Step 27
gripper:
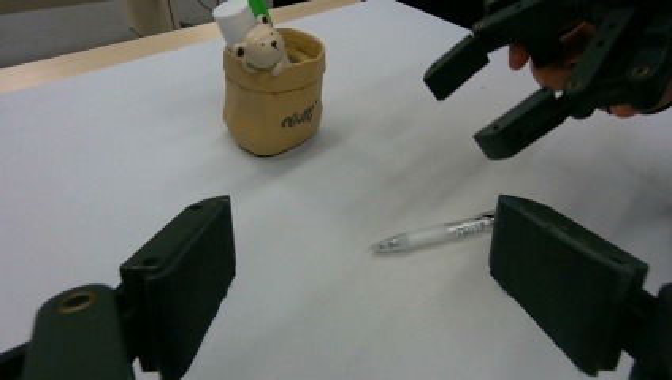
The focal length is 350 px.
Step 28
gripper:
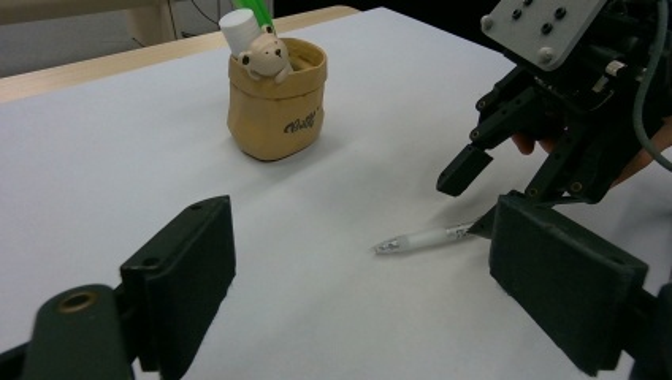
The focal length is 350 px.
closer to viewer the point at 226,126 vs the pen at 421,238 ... pen at 421,238
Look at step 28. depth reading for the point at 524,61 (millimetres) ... 175
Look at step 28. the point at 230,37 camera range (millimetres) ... 232
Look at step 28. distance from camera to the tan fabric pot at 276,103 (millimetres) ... 258
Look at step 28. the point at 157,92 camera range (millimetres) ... 353
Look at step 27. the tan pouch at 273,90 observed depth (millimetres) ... 246
